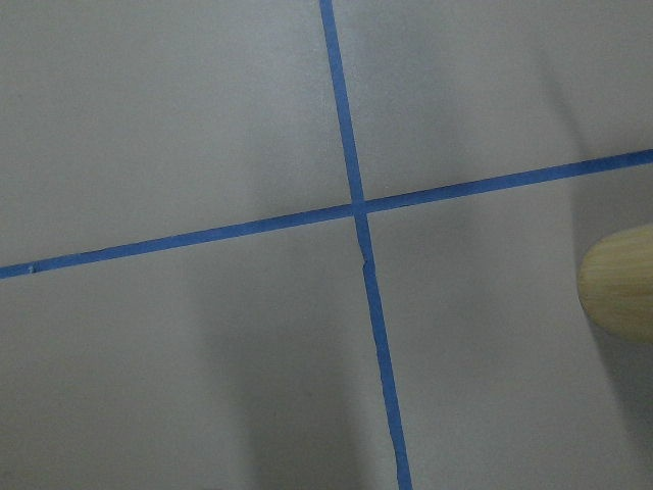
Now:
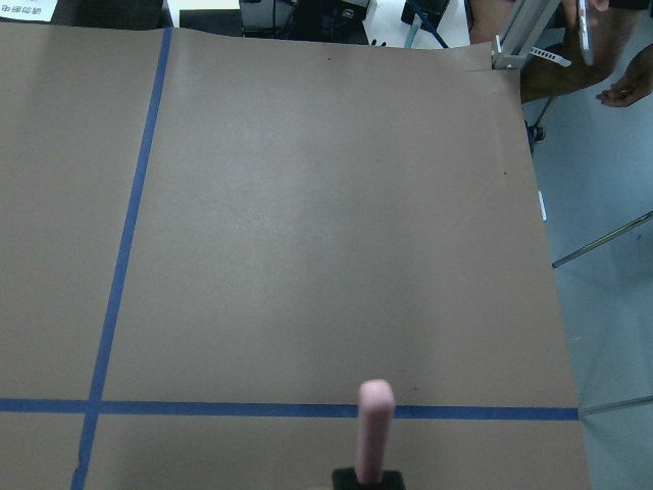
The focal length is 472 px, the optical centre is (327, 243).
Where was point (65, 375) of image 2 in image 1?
[322, 185]
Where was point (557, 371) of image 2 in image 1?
out of view
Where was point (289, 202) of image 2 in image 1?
out of view
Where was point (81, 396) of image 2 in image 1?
[346, 201]
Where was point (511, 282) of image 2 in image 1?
out of view
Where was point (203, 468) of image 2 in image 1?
[483, 241]
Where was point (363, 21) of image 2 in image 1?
out of view
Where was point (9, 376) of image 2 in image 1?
[270, 197]
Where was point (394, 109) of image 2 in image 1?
out of view
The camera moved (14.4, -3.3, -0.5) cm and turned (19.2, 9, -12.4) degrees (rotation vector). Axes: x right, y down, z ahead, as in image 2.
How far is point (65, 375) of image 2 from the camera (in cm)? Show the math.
Same point in image 1: (322, 185)
Lens distortion: small
Corrected for the turn = (322, 185) rotated by (-19.2, -9, 12.4) degrees = (242, 336)
Disparity in x = 242 - 65 = 177 px
Pixels from centre = 242 - 327 = -85 px
Depth = (focal length * move right - pixels from centre * move ahead) / disparity = (472 * 14.4 - (-85) * (-0.5)) / 177 = (6796.8 - 42.5) / 177 = 6754.3 / 177 = 38.2 cm
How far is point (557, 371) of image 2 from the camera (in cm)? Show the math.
Same point in image 1: out of view, so can't triangulate
Depth by eye ~ 41.5 cm
